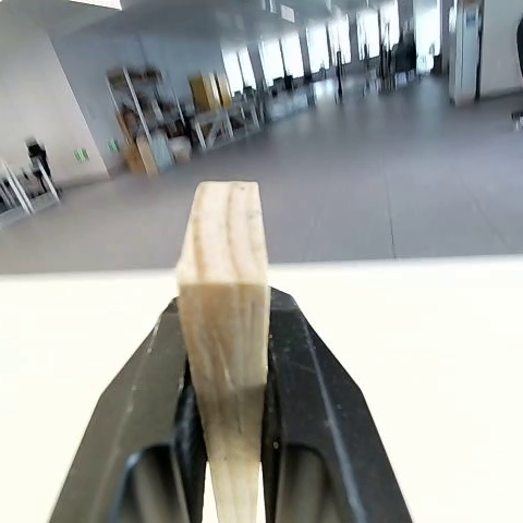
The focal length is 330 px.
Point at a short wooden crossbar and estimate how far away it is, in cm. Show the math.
Pixel: (224, 250)
Endpoints: (186, 351), (267, 351)
Apparent size = 267 - 186 = 81 px
Real size ≈ 1.5 cm
Depth = focal length × real size / apparent size = 330 × 1.5 / 81 = 6.1 cm
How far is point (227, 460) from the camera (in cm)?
7.2
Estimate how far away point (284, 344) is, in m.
0.066
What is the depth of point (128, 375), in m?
0.063
